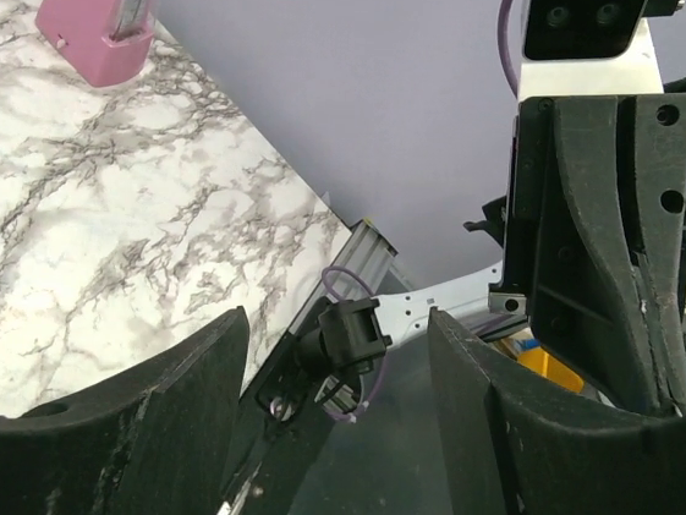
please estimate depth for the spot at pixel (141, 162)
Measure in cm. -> 62 centimetres
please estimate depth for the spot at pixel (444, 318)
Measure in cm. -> 14 centimetres
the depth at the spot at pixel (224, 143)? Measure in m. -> 0.73 metres
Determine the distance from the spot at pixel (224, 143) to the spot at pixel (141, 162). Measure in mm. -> 144 millimetres
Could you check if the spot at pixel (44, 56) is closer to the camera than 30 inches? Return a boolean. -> true
